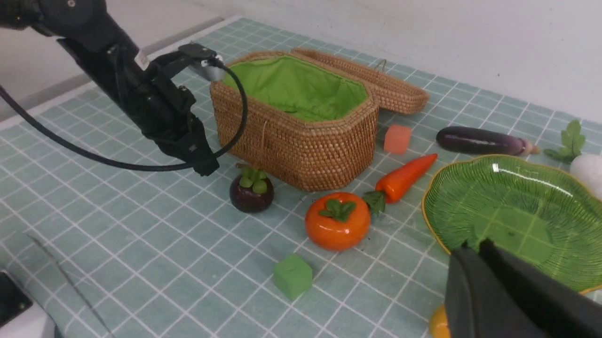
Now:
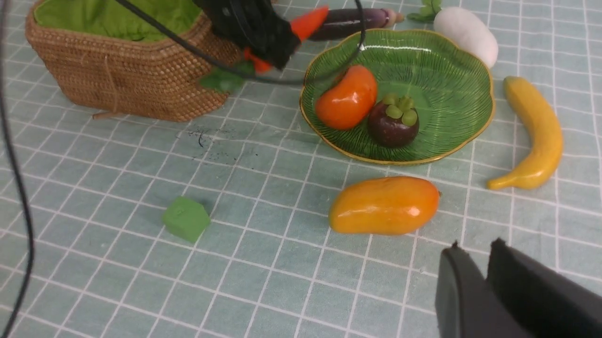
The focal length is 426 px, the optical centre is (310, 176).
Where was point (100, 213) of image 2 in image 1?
[219, 247]
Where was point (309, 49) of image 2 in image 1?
[440, 157]
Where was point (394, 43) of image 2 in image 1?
[526, 173]
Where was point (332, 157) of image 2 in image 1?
[441, 262]
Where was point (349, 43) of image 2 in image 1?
[481, 162]
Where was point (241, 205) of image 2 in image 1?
[343, 280]
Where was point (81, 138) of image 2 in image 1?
[222, 179]
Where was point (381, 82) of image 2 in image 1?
[504, 206]
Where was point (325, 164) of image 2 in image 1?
[434, 267]
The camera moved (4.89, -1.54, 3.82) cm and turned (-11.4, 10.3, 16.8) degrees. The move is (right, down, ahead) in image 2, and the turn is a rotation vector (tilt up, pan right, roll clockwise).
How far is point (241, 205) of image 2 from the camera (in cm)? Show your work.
Match in image 1: (343, 280)
Lens distortion: small
Without the rotation = (343, 280) rotated by (11.4, -10.3, -16.8) degrees = (283, 192)
Disparity in x = 283 − 241 = 42 px
Pixels from centre = 283 − 310 = -27 px
Depth = (focal length × move right − pixels from centre × move ahead) ÷ disparity = (426 × 4.89 − (-27) × 3.82) ÷ 42 = (2083.14 − (-103.14)) ÷ 42 = 2186.28 ÷ 42 = 52.1 cm
